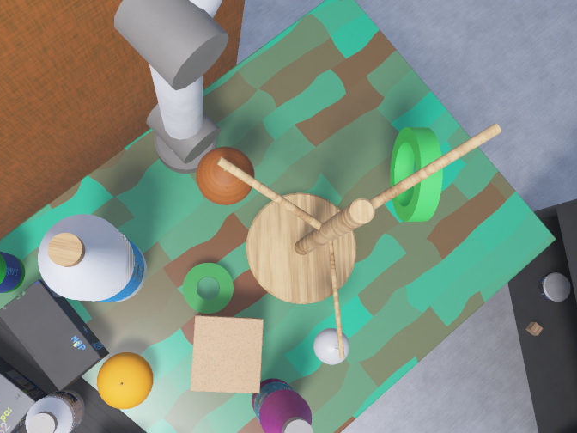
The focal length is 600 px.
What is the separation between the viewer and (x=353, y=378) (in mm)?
859

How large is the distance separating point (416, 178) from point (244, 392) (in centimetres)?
36.1

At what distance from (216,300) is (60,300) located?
8.12 inches

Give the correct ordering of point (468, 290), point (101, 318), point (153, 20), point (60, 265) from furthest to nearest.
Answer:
point (468, 290) > point (101, 318) > point (60, 265) > point (153, 20)

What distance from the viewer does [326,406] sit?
0.85 meters

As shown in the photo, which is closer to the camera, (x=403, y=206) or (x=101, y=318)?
(x=403, y=206)

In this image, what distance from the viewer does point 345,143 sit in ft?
2.98

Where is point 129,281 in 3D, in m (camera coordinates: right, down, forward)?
(-0.183, 0.075, 0.688)

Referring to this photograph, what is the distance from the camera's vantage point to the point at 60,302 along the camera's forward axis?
76.9 centimetres

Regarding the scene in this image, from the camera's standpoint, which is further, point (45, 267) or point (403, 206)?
point (403, 206)

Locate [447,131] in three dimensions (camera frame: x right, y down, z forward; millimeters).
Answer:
(243, -131, 935)

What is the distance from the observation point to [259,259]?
2.795ft

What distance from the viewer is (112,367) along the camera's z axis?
759 millimetres

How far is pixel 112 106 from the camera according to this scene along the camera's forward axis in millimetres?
1316

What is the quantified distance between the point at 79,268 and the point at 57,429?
265mm

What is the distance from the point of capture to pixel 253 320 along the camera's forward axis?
0.76 meters

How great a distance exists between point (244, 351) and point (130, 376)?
148 mm
